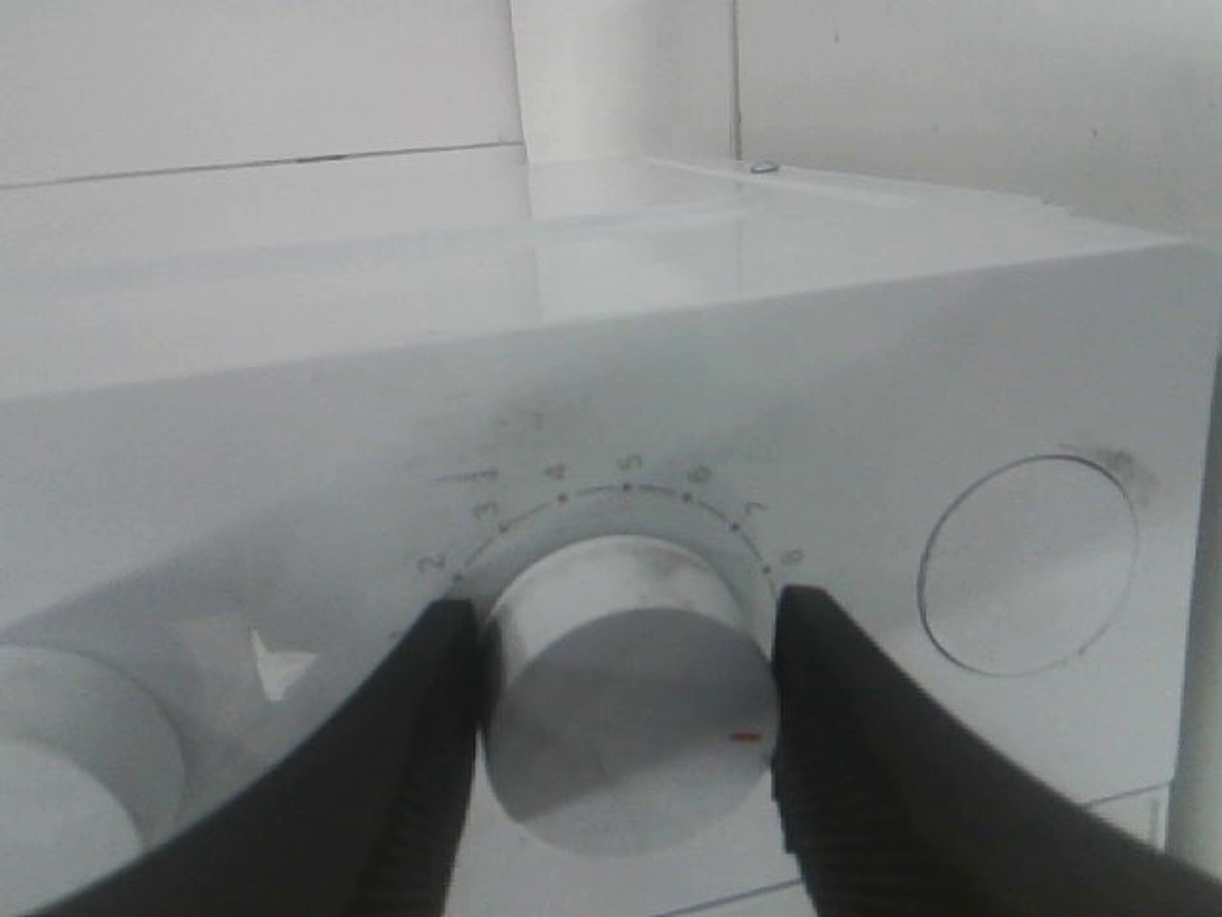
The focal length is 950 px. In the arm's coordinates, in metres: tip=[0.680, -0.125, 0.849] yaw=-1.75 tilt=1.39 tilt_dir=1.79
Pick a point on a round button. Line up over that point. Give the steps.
Round button: at (1033, 566)
Going straight down, the gripper lands at: (612, 673)
Error right in the picture ≈ -0.008 m, ignoring height (the point only appears right of the landing spot because of the viewpoint)
Error up in the picture ≈ -0.003 m
Picture right, in the arm's axes = (cos(yaw), sin(yaw)) = (cos(-1.75), sin(-1.75)) = (-0.178, -0.984)
Picture up, in the arm's axes = (-sin(yaw), cos(yaw)) = (0.984, -0.178)
Move = error right * picture right + error up * picture up = -0.008 * (-0.178, -0.984) + (-0.003) * (0.984, -0.178) = (-0.002, 0.008) m
Goal = tip + move = (0.680, -0.125) + (-0.002, 0.008) = (0.678, -0.117) m
Length of the move = sqrt((-0.002)^2 + 0.008^2) = 0.008 m
Lined up before moving (within 0.02 m)? 0.008 < 0.02, so yes
